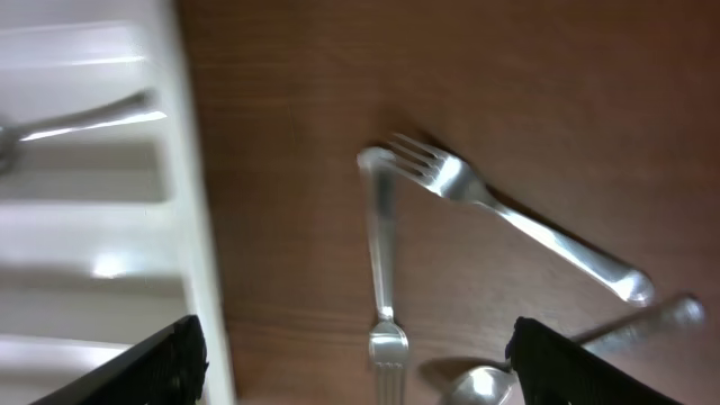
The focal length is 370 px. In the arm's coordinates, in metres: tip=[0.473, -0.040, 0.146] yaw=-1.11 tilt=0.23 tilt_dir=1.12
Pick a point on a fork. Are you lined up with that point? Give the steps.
Fork: pixel (433, 168)
Spot straight below the gripper: (390, 197)
Error right in the picture ≈ 0.027 m
Error up in the picture ≈ 0.020 m
Picture right, in the arm's axes = (cos(yaw), sin(yaw)) = (cos(-1.11), sin(-1.11)) = (0.445, -0.896)
Picture up, in the arm's axes = (-sin(yaw), cos(yaw)) = (0.896, 0.445)
Move = error right * picture right + error up * picture up = 0.027 * (0.445, -0.896) + 0.020 * (0.896, 0.445) = (0.030, -0.015) m
New position = tip + move = (0.473, -0.040) + (0.030, -0.015) = (0.503, -0.055) m
Distance to move = sqrt(0.030^2 + (-0.015)^2) = 0.034 m
Lined up (within 0.02 m)? 0.034 >= 0.02, so no
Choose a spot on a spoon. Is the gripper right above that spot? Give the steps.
Spoon: pixel (484, 386)
Spot straight below the gripper: (390, 197)
Error right in the picture ≈ 0.072 m
Error up in the picture ≈ -0.138 m
Picture right, in the arm's axes = (cos(yaw), sin(yaw)) = (cos(-1.11), sin(-1.11)) = (0.445, -0.896)
Picture up, in the arm's axes = (-sin(yaw), cos(yaw)) = (0.896, 0.445)
Move = error right * picture right + error up * picture up = 0.072 * (0.445, -0.896) + (-0.138) * (0.896, 0.445) = (-0.092, -0.126) m
New position = tip + move = (0.473, -0.040) + (-0.092, -0.126) = (0.381, -0.166) m
Distance to move = sqrt((-0.092)^2 + (-0.126)^2) = 0.156 m
Lined up (within 0.02 m)? 0.156 >= 0.02, so no
